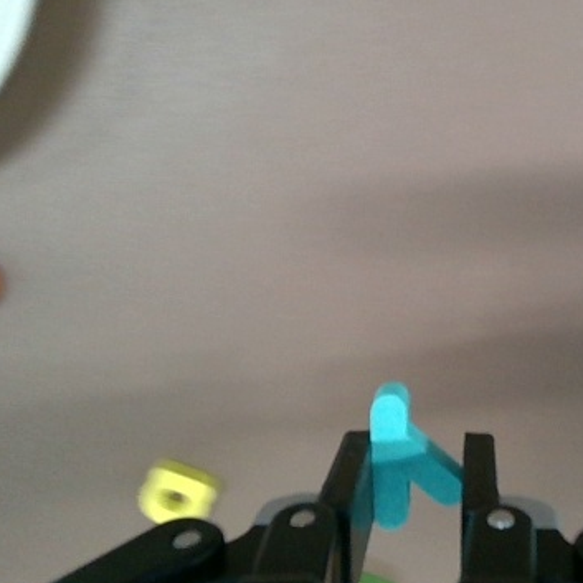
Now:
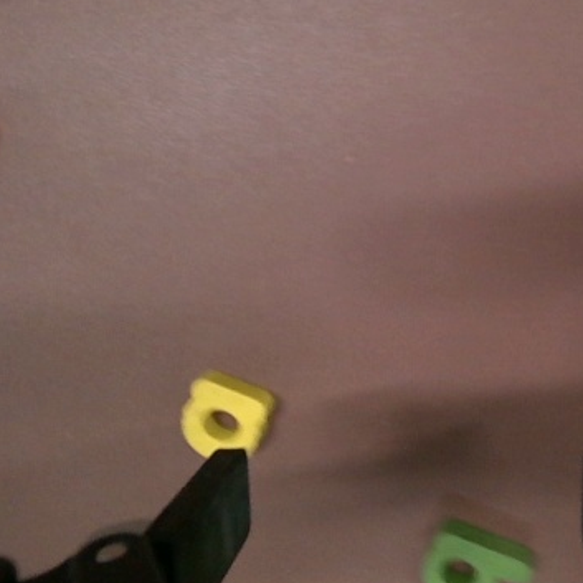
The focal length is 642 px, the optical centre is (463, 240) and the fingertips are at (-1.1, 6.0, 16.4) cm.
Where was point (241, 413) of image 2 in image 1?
[189, 492]
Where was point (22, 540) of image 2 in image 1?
out of view
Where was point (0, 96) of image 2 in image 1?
[11, 251]
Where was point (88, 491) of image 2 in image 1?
[60, 549]
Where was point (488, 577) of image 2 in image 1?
out of view
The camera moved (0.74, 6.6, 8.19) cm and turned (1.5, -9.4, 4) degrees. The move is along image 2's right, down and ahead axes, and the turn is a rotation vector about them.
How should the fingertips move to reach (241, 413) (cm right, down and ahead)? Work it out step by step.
Match in image 1: (189, 492)
Lens distortion: small
Corrected for the turn = (189, 492) rotated by (-1.5, 9.4, -4) degrees = (322, 512)
Shift in y = 512 − 413 = 99 px
Pixels from centre = 512 − 240 = 272 px
Depth = (focal length × move down − pixels from centre × move ahead) ÷ shift = (642 × 6.6 − 272 × 8.19) ÷ 99 = (4237.2 − 2227.68) ÷ 99 = 2009.52 ÷ 99 = 20.3 cm
Right of the camera = (x − centre x) × depth ÷ focal length = (241 − 463) × 20.3 ÷ 642 = -7.0 cm
Down from the camera = (y − centre y) × depth ÷ focal length = (413 − 240) × 20.3 ÷ 642 = 5.5 cm
From the fingertips = (right, down, depth) − fingertips = (-7.0, 5.5, 20.3) − (-1.1, 6.0, 16.4) = (-5.9, -0.5, 3.9) cm
Would closing now pinch that exact spot? no
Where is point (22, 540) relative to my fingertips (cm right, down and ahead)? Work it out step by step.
Match in image 1: out of view, so can't triangulate
Depth ≈ 21.6 cm
Right of the camera ≈ -15.1 cm
Down from the camera ≈ 10.3 cm
From the fingertips = (right, down, depth) − fingertips = (-15.1, 10.3, 21.6) − (-1.1, 6.0, 16.4) = (-14.0, 4.3, 5.2) cm
Would closing now pinch that exact spot? no
